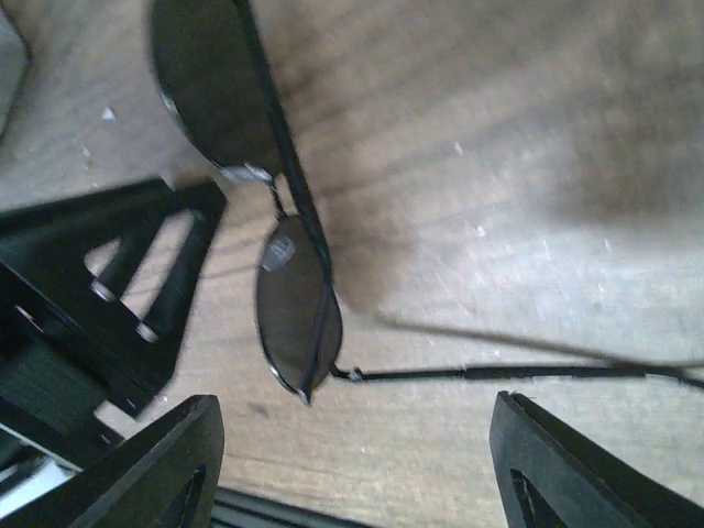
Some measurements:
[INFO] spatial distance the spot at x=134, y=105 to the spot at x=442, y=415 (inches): 8
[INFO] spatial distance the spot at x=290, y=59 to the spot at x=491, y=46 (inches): 3
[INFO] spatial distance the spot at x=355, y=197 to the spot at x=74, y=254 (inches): 4
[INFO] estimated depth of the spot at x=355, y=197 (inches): 6
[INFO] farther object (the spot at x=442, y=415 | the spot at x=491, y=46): spot at x=442, y=415
